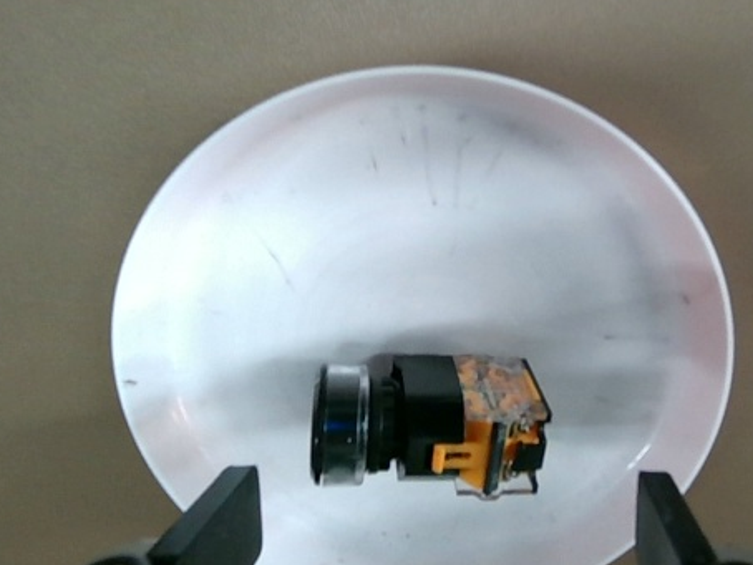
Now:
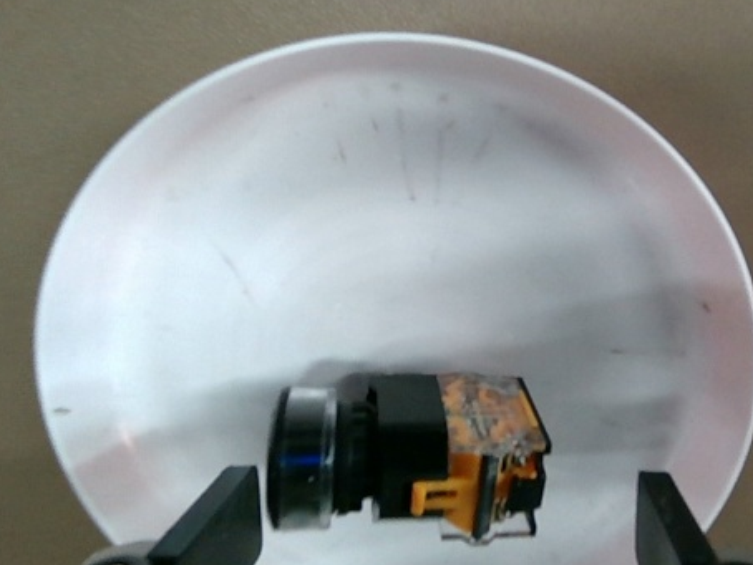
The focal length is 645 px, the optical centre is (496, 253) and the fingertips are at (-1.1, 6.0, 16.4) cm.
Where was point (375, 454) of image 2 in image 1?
[402, 421]
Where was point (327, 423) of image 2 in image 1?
[362, 394]
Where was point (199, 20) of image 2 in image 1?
[255, 50]
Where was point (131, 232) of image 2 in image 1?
[192, 230]
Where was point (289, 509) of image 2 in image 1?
[330, 466]
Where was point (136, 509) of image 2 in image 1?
[189, 468]
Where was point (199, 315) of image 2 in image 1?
[247, 301]
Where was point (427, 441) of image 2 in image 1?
[445, 410]
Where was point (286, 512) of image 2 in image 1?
[327, 469]
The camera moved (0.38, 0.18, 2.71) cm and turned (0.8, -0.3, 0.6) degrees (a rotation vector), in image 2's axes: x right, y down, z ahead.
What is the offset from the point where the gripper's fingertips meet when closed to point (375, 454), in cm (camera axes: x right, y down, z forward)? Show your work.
In image 1: (402, 421)
Lens distortion: small
With the camera's turn undone = (402, 421) rotated by (-0.8, 0.3, -0.6) degrees = (407, 431)
Parallax in x = 407 - 375 = 32 px
Pixels from centre = 407 - 496 = -89 px
Depth = (focal length × move right - pixels from centre × move ahead) / parallax = (645 × 0.38 - (-89) × 2.71) / 32 = (245.1 - (-241.19)) / 32 = 486.29 / 32 = 15.2 cm
Right of the camera = (x - centre x) × depth / focal length = (375 - 496) × 15.2 / 645 = -2.9 cm
Down from the camera = (y - centre y) × depth / focal length = (454 - 253) × 15.2 / 645 = 4.7 cm
Offset = (right, down, depth) - fingertips = (-2.9, 4.7, 15.2) - (-1.1, 6.0, 16.4) = (-1.8, -1.3, -1.2) cm
If I closed now, would that point be between the fingertips? maybe
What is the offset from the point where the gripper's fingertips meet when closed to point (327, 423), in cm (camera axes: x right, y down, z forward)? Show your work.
In image 1: (362, 394)
Lens distortion: small
With the camera's turn undone = (362, 394) rotated by (-0.8, 0.3, -0.6) degrees = (367, 405)
Parallax in x = 367 - 327 = 40 px
Pixels from centre = 367 - 496 = -129 px
Depth = (focal length × move right - pixels from centre × move ahead) / parallax = (645 × 0.38 - (-129) × 2.71) / 40 = (245.1 - (-349.59)) / 40 = 594.69 / 40 = 14.9 cm
Right of the camera = (x - centre x) × depth / focal length = (327 - 496) × 14.9 / 645 = -3.9 cm
Down from the camera = (y - centre y) × depth / focal length = (423 - 253) × 14.9 / 645 = 3.9 cm
Offset = (right, down, depth) - fingertips = (-3.9, 3.9, 14.9) - (-1.1, 6.0, 16.4) = (-2.8, -2.1, -1.5) cm
If I closed now, would that point be between the fingertips? no
